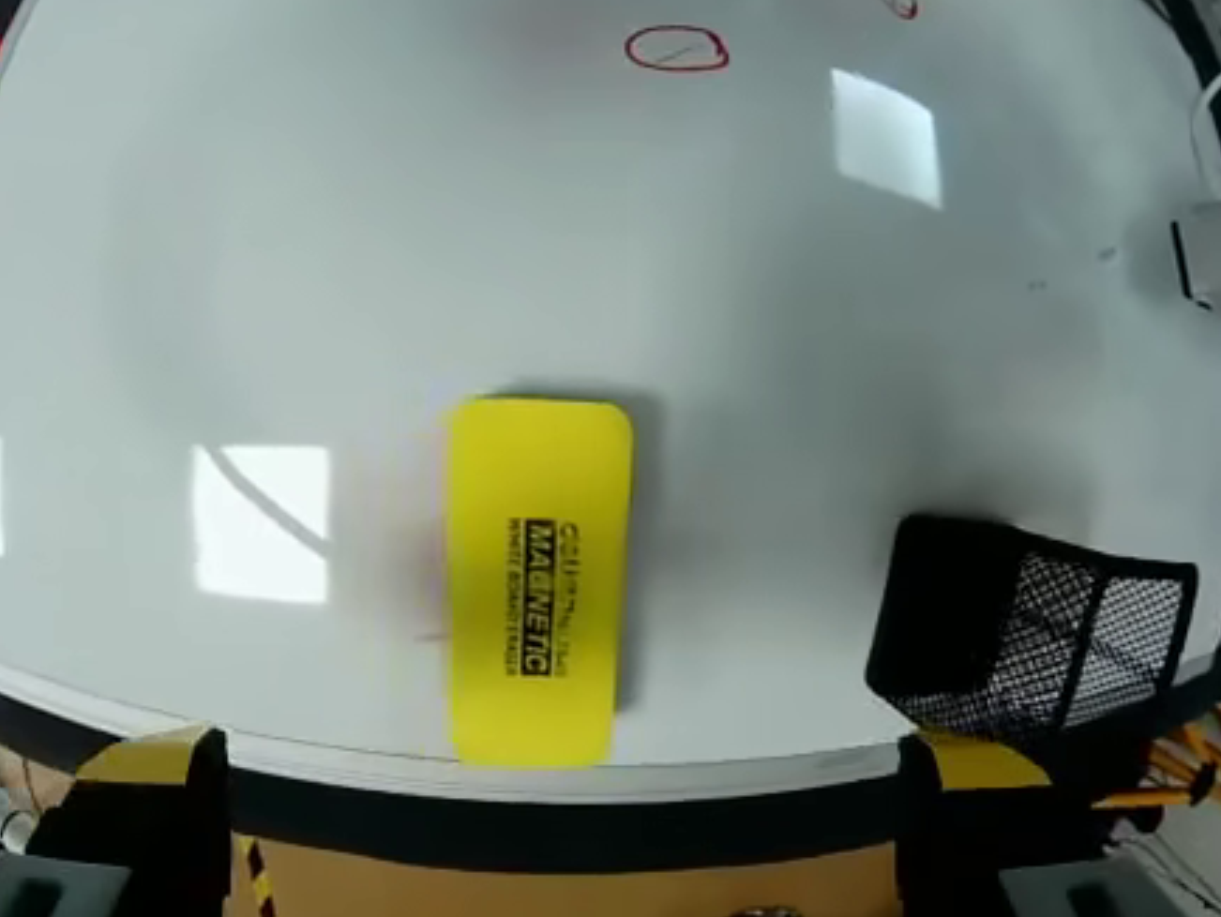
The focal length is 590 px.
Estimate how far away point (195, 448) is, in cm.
17.3
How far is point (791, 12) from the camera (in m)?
0.17
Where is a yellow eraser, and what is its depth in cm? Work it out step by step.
Pixel: (538, 465)
Opposite edges: (448, 579), (622, 587)
Apparent size = √((622 - 448)² + (587 - 579)²) = 174 px
True size ≈ 4.8 cm
Distance from the camera = focal length · true size / apparent size = 590 · 4.8 / 174 = 16.3 cm
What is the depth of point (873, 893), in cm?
116.7
